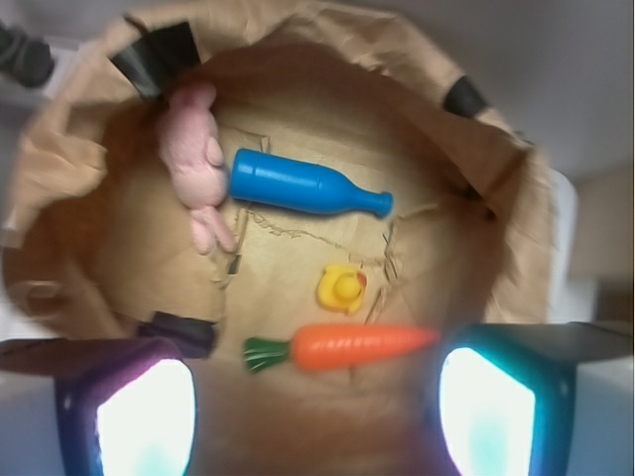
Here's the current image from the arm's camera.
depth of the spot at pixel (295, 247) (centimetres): 23.6
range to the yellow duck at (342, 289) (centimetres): 21.2
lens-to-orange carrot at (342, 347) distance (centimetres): 20.9
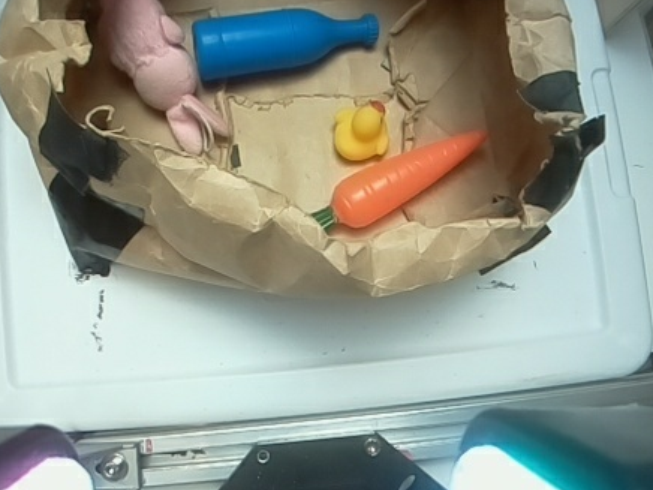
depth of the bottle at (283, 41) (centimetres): 28.8
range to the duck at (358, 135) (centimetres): 29.4
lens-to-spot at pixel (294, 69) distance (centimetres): 31.7
